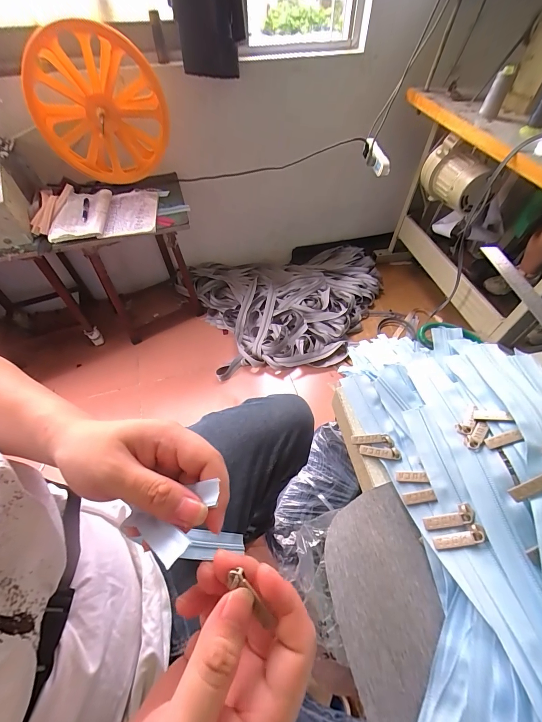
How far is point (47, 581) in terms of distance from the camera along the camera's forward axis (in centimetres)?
24.6

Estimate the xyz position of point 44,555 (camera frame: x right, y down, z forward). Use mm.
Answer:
(-182, 157, 247)

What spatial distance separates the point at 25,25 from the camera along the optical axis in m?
0.788

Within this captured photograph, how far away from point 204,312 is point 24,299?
0.698 m

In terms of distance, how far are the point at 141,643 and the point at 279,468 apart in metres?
0.272

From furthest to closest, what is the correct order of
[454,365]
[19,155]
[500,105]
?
[500,105]
[19,155]
[454,365]

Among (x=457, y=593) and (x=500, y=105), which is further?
(x=500, y=105)

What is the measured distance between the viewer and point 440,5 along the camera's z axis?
3.513 ft

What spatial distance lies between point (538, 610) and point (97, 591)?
0.352 metres

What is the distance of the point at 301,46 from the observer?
111.2cm

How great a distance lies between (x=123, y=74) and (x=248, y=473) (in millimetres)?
1074

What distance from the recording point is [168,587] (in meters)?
0.350

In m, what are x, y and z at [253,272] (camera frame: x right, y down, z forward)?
(-0.085, -0.427, 1.481)

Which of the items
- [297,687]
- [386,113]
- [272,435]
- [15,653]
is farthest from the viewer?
[386,113]

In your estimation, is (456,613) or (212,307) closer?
(456,613)

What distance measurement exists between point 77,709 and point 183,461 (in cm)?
22.2

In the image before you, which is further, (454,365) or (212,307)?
(212,307)

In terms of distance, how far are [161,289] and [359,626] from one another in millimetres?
1473

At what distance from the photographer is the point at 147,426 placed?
0.220 meters

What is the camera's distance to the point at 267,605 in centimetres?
17.4

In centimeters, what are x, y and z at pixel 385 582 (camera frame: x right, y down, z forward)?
(9.5, 18.2, 25.2)

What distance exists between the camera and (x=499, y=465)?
25.1 cm

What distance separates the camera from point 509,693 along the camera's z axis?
7.39 inches
